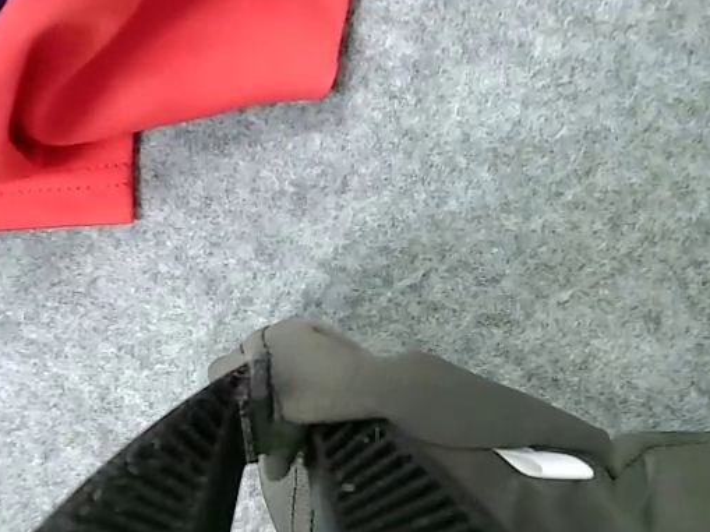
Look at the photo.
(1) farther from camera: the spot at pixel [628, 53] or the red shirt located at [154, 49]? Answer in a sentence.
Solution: The spot at pixel [628, 53] is the farther one.
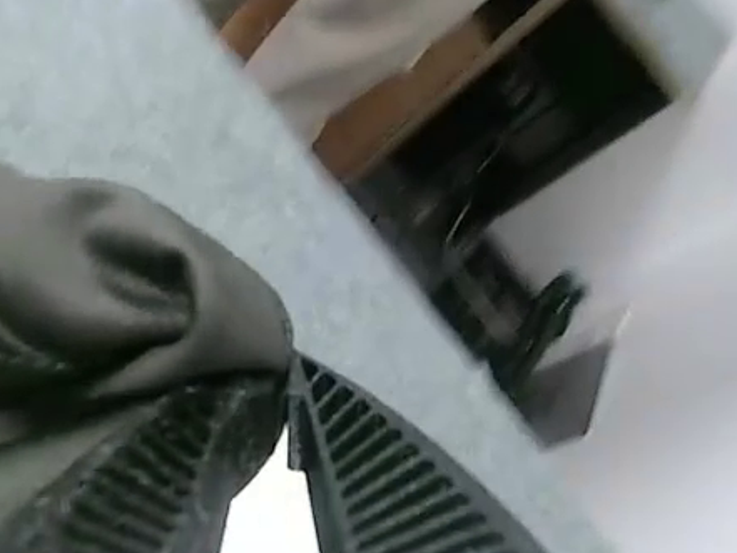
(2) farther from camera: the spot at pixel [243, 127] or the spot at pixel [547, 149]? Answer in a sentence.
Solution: The spot at pixel [547, 149] is the farther one.
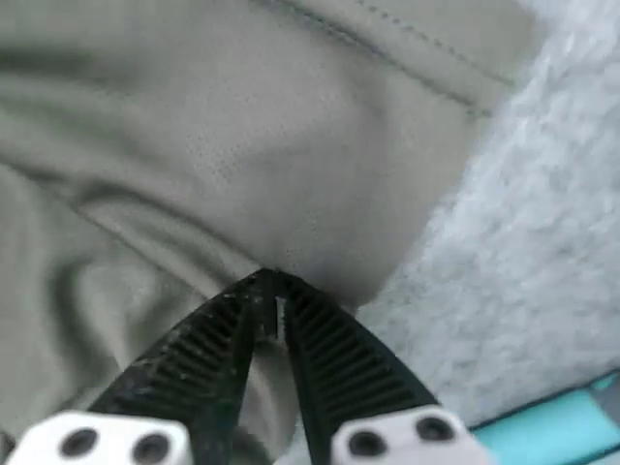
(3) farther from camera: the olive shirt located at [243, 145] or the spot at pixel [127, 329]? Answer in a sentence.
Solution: The spot at pixel [127, 329] is the farther one.
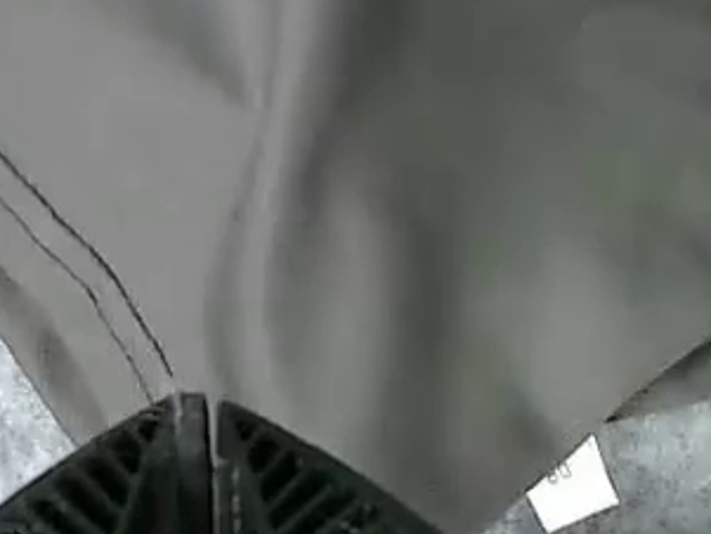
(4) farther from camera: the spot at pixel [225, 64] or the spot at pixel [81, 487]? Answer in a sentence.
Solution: The spot at pixel [225, 64] is the farther one.
